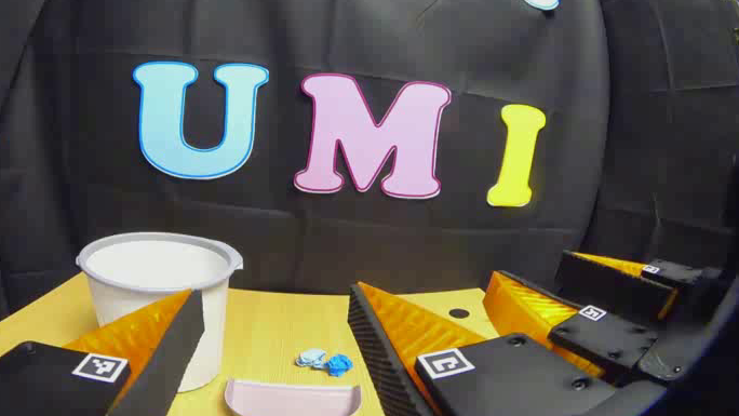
Where along the depth axis is the trash at column 319, row 360, counting from the camera? Roughly is fine.
Estimated at 595 mm.
Is the separation between the desk at column 270, row 340 and the camera under 1000 mm?
yes
How far is the surface at column 150, row 71 from where the picture was taken? Roughly is fine.
Close to 622 mm.
